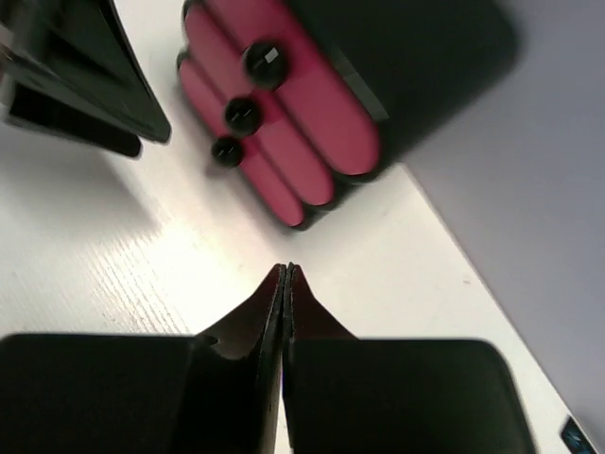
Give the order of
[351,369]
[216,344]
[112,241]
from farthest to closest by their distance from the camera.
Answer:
[112,241], [216,344], [351,369]

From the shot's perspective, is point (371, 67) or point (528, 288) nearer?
point (371, 67)

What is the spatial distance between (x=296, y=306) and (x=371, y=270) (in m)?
0.311

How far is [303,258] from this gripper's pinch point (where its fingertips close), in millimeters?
224

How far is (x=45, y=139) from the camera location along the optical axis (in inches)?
12.26

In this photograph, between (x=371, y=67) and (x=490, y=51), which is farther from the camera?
(x=490, y=51)

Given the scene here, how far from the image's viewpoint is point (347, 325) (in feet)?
1.214

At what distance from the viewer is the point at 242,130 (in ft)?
0.922

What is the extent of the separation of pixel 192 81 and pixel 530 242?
1.227 ft

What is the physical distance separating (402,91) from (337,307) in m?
0.219

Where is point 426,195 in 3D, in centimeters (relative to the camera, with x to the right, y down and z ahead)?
(15.3, -4.6, 45.7)

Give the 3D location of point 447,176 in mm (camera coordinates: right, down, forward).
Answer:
(166, -64, 422)

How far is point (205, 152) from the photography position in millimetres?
364

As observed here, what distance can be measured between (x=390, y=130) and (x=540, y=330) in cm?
35.5

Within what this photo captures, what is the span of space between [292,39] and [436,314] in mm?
326

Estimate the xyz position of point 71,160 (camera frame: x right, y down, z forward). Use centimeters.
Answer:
(-19.9, -6.2, 31.4)

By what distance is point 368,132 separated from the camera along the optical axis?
0.219 meters

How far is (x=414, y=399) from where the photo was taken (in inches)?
1.21

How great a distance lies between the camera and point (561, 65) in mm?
291

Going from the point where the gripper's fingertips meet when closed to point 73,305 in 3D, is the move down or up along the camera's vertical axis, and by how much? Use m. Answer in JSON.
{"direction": "down", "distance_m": 0.040}

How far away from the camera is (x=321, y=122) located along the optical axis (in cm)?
23.9

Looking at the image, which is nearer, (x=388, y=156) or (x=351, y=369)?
(x=351, y=369)

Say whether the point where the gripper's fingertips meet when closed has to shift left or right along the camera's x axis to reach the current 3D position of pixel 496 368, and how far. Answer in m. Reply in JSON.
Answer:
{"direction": "right", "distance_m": 0.024}

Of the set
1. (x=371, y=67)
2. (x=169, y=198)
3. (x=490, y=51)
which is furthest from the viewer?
(x=169, y=198)

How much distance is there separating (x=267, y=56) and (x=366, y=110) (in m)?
0.070

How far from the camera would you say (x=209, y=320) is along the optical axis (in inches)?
12.64

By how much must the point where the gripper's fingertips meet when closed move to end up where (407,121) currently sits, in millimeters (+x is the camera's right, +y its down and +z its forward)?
(71, -85, 79)
